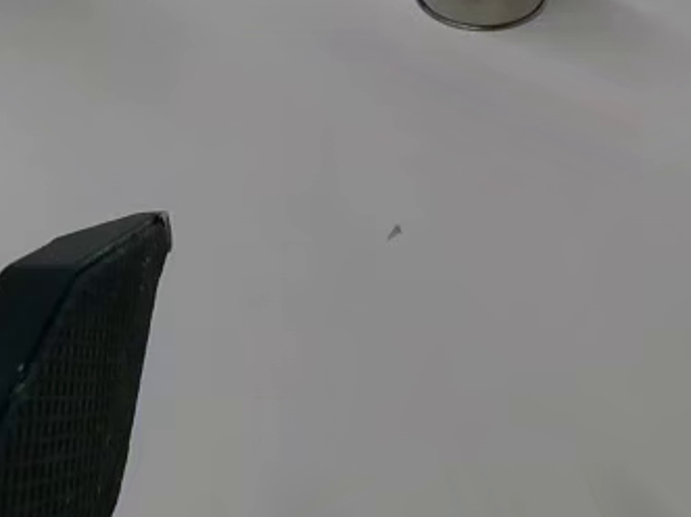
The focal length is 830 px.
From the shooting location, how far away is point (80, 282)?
0.253 feet

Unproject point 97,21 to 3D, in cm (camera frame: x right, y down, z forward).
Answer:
(-10.7, -10.2, 34.8)

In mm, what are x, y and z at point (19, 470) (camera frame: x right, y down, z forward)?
(-25, 16, 65)

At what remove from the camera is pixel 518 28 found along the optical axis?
32.9 cm

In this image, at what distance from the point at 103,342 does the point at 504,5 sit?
0.280 metres

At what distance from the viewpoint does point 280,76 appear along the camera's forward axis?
0.319m

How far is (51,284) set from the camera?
7.6cm

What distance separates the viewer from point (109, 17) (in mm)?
350

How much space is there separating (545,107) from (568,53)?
0.034 m

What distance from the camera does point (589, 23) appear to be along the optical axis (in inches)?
12.94

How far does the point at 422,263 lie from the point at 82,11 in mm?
201

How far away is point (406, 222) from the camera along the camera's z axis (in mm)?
270

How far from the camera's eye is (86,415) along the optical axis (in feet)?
0.252

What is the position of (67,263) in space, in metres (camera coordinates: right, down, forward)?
(-0.027, 0.000, 0.081)

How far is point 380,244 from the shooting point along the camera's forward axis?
265mm
